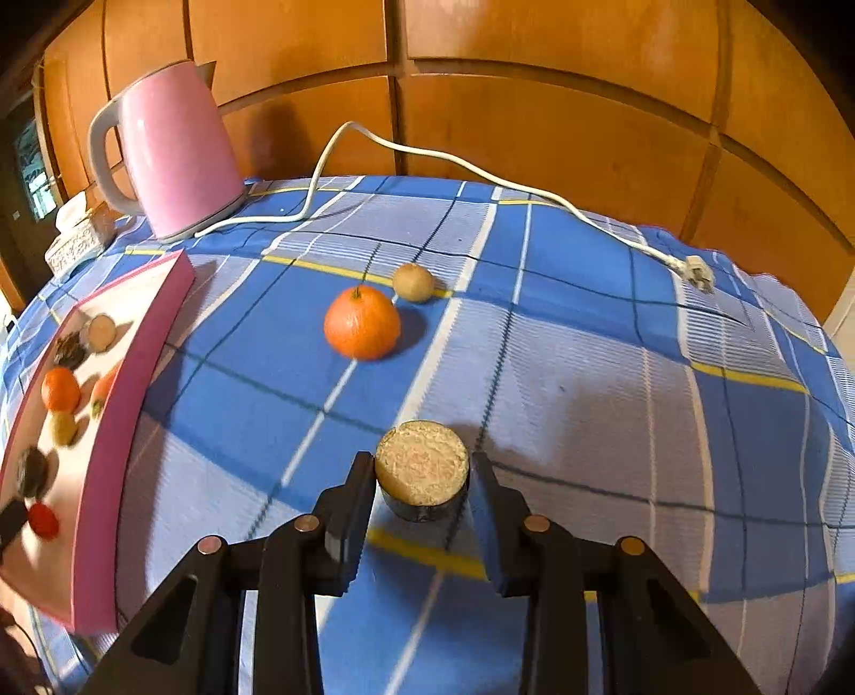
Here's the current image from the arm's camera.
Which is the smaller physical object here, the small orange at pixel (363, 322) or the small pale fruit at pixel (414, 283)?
The small pale fruit.

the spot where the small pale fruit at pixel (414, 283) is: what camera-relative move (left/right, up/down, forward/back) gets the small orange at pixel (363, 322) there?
Right: 0.025 m, up: 0.030 m, forward: 0.037 m.

